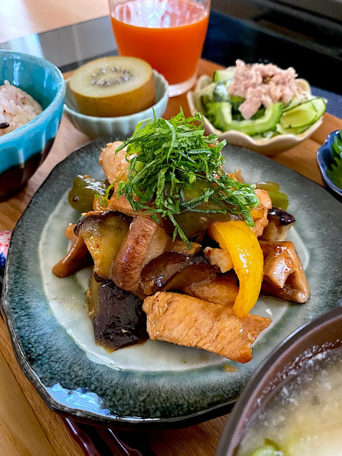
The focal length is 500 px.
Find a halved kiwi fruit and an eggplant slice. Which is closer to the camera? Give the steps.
Halved kiwi fruit: pixel (113, 86), depth ≈ 42.5 cm
Eggplant slice: pixel (115, 316), depth ≈ 29.5 cm
Depths: 29.5 < 42.5
Closer: eggplant slice
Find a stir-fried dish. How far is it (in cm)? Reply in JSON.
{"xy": [180, 242], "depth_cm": 30.6}
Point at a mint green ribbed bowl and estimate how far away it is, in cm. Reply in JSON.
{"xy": [116, 122], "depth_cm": 41.1}
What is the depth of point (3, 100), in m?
0.373
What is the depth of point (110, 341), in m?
0.291
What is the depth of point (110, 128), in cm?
41.7
